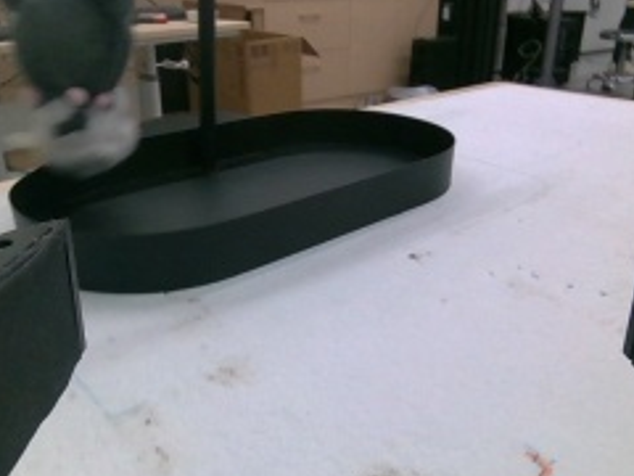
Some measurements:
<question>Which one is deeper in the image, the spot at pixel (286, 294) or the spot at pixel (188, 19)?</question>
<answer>the spot at pixel (188, 19)</answer>
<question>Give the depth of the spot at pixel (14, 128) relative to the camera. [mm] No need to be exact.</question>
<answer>1673 mm</answer>
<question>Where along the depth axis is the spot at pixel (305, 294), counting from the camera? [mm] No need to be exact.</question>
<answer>263 mm</answer>
